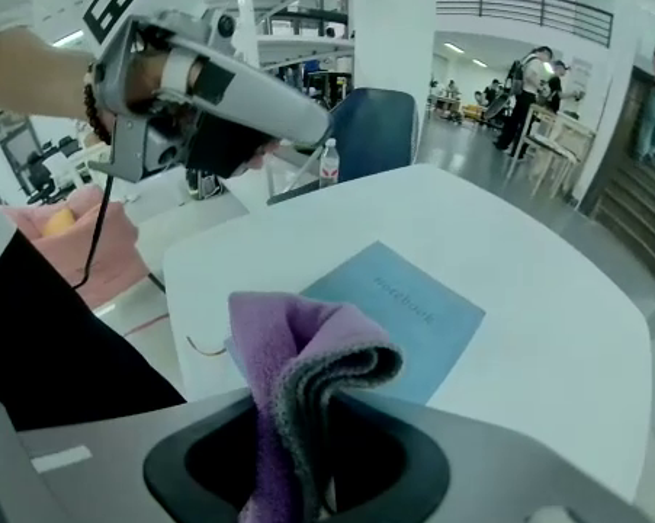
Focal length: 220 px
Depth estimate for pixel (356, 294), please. roughly 22.3 cm
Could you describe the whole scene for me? A purple and grey cloth is held by a gripper in front of a white table with a blue notebook on it. At the upper left, a person's arm is wearing or holding another grey device, near a dark blue chair and a bottle. Behind them is a bright indoor space where people are standing by a wooden frame or table.
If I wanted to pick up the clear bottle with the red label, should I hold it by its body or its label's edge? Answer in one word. Body
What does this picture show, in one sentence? It shows a gripper's view of a purple and grey cloth by a white table with a blue notebook on it, in a busy indoor workspace.
